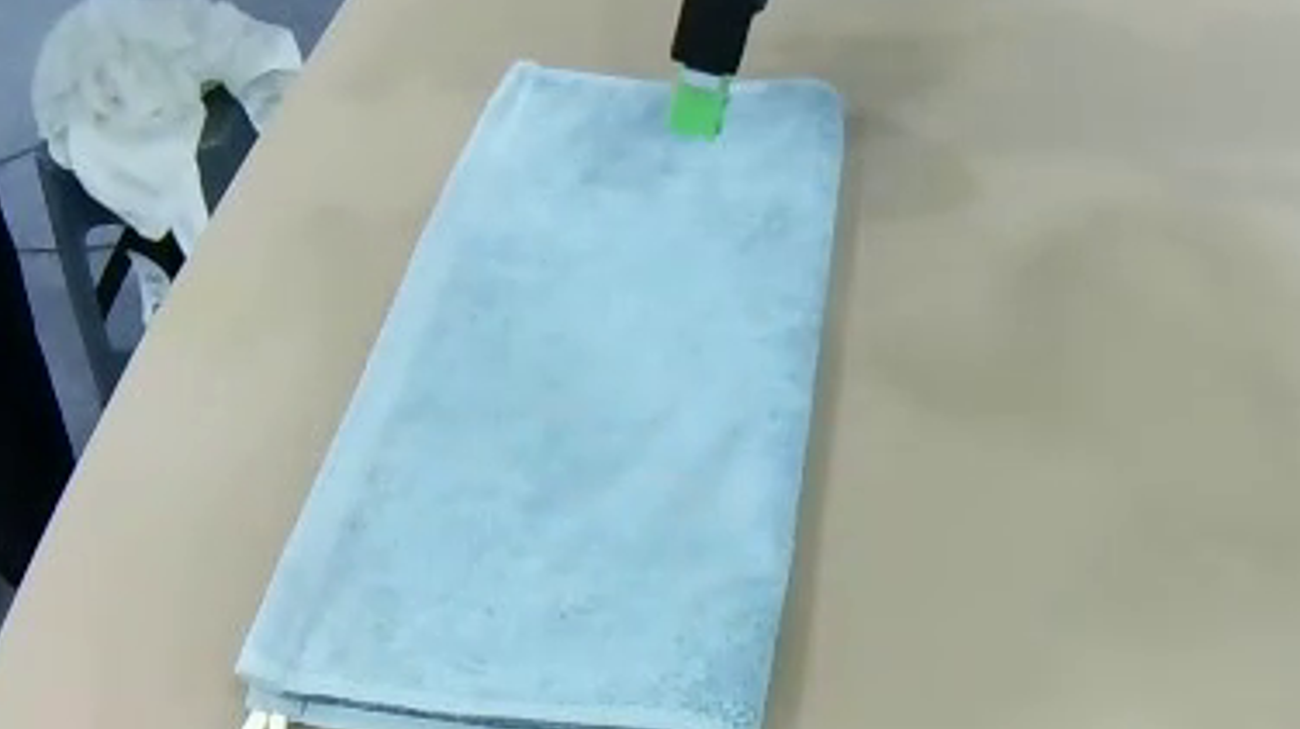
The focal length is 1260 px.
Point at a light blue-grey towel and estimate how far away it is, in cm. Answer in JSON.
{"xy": [534, 557], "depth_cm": 42.9}
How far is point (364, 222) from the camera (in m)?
0.534
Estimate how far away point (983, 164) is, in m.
0.570
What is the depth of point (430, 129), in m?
0.576
